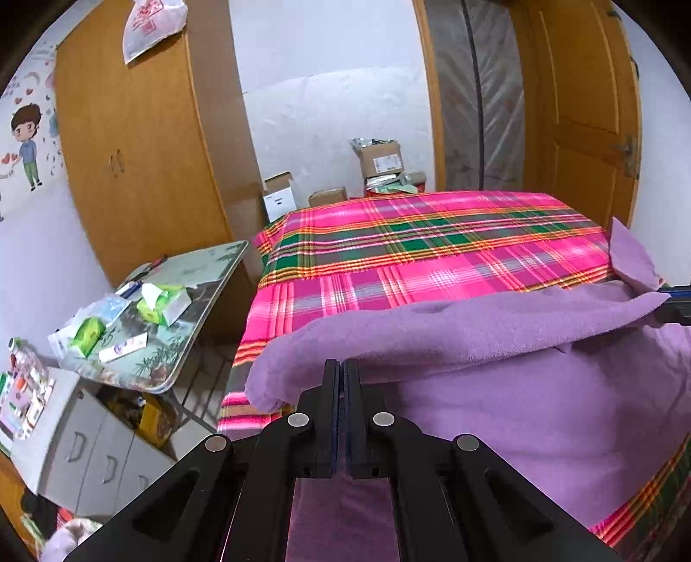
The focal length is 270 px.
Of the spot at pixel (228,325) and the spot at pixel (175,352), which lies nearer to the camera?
The closer one is the spot at pixel (175,352).
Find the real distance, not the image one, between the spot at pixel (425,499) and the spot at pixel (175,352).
The distance is about 56.3 cm.
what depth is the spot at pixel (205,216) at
86.1 cm, roughly.
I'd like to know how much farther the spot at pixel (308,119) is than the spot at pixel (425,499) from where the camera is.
Around 110.2 cm, I think.
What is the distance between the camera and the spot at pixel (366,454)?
I'd estimate 6.7 cm.
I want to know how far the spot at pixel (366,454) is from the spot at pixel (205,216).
I'd say 101.0 cm.
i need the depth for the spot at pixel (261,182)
Around 132.1 cm.
